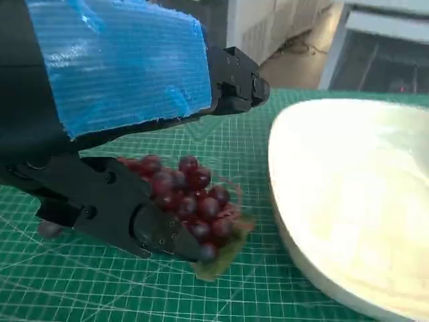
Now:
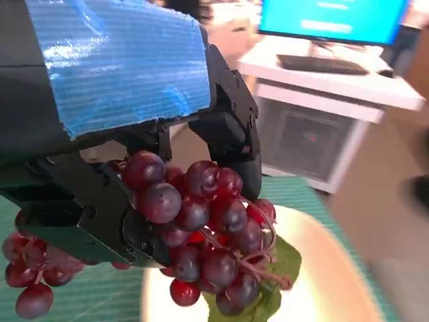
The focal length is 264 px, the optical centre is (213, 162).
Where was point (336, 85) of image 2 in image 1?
out of view
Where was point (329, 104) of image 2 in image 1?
out of view
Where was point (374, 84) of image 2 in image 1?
out of view
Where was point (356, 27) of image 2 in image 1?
out of view
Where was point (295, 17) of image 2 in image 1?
out of view
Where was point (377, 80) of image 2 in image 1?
out of view
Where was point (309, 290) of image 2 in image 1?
out of view
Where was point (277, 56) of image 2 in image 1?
out of view
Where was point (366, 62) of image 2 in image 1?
out of view
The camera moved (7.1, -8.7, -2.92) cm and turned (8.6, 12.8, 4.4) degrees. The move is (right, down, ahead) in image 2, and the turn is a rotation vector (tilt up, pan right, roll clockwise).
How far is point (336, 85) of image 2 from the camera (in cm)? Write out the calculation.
Match in image 1: out of view, so can't triangulate
Depth ~ 111.0 cm
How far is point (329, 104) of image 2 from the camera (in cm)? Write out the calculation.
Match in image 1: out of view, so can't triangulate
Depth ~ 117.8 cm
